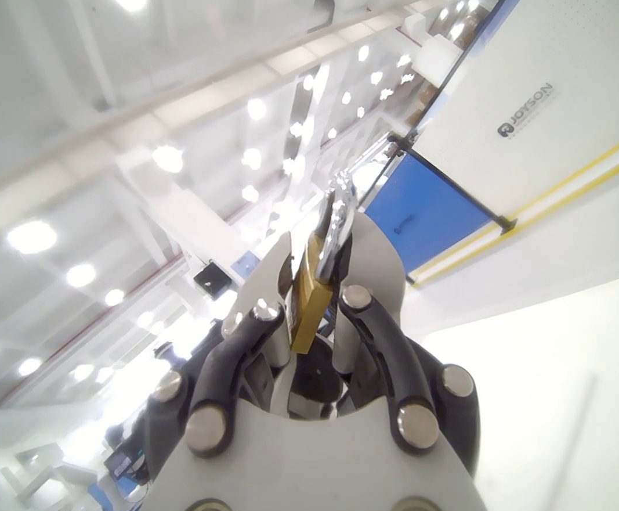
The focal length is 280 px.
For this image, is the camera closer to the spot at pixel (163, 493) or not, when compared with the spot at pixel (502, 398)? Yes or no? Yes.
Is the spot at pixel (210, 421) set back farther from the camera than the spot at pixel (616, 213)? Yes or no? No.
between the spot at pixel (503, 193) and the spot at pixel (426, 444) which is further from camera
Reply in plain English. The spot at pixel (503, 193), I'd say.
Is the camera more than 50 inches away from the spot at pixel (527, 193)? Yes or no? Yes.
Using depth, how far is the spot at pixel (426, 444) from the spot at pixel (503, 193), in inches? Reply in plain English. About 100.6 inches apart.
Roughly how far is the spot at pixel (616, 213) from the spot at pixel (527, 193) in the actual scene, in inches? Reply in plain English. It's about 30.7 inches.
